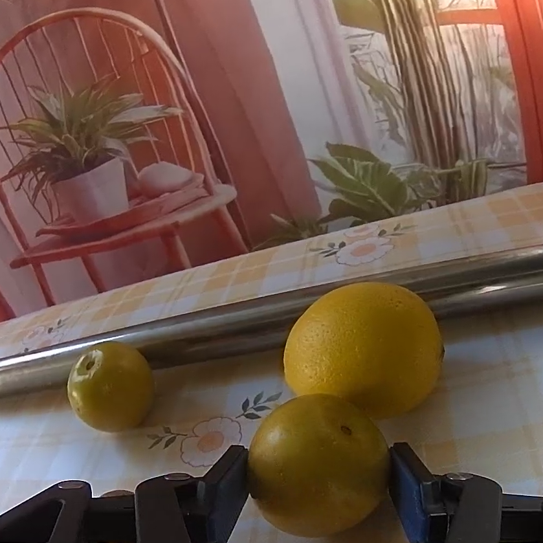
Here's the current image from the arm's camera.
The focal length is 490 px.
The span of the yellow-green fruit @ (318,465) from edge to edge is 3.8 cm.
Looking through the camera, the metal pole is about 20.8 cm away.
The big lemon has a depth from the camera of 16.6 cm.
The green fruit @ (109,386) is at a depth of 21.8 cm.
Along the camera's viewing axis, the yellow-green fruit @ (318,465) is 11.9 cm out.
